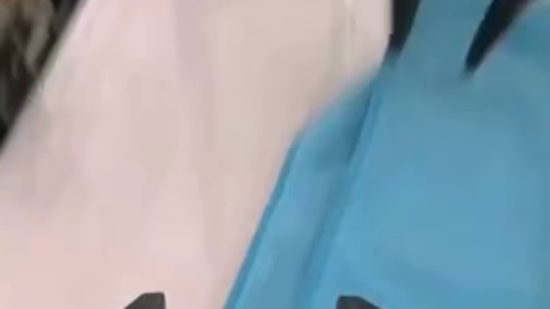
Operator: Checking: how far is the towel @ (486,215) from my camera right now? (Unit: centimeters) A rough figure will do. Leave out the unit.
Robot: 28
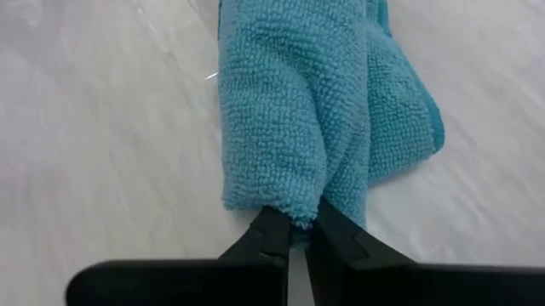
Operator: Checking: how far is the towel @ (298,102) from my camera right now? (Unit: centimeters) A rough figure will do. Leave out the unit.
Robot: 10
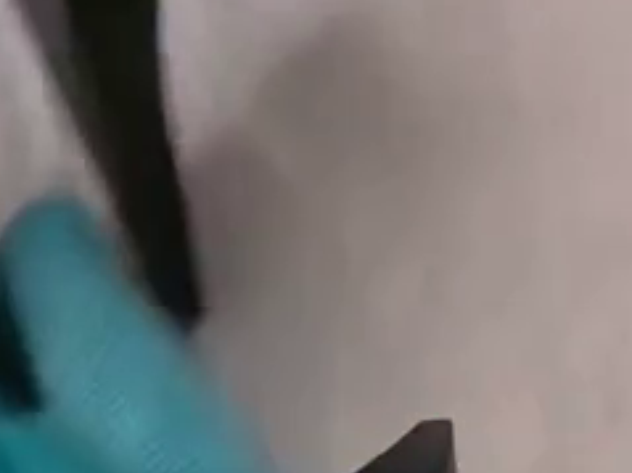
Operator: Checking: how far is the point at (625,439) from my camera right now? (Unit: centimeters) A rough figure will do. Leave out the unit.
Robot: 14
